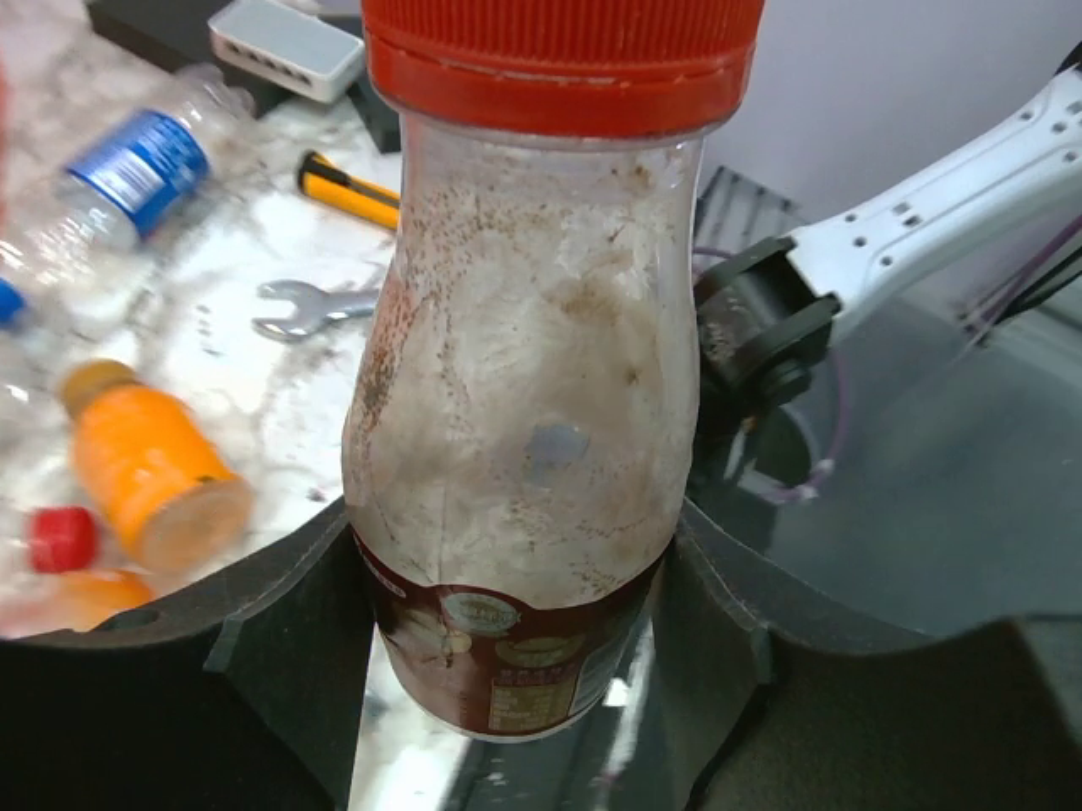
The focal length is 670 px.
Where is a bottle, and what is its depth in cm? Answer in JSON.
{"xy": [528, 421], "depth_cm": 8.2}
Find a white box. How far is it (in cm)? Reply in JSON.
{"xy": [286, 43], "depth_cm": 52.9}
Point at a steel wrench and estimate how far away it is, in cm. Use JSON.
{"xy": [315, 310], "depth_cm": 45.5}
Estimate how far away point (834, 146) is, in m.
0.624
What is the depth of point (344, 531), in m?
0.112
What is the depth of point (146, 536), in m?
0.307
